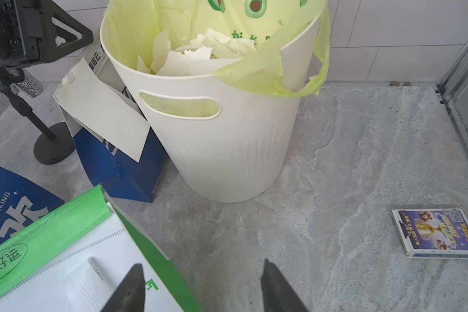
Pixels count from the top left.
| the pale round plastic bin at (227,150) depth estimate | 32.0 cm. |
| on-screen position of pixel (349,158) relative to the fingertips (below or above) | Above. |
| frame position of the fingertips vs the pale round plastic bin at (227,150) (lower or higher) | Lower. |
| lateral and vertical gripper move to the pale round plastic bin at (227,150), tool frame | Right: 2.9 cm; down: 7.5 cm. |
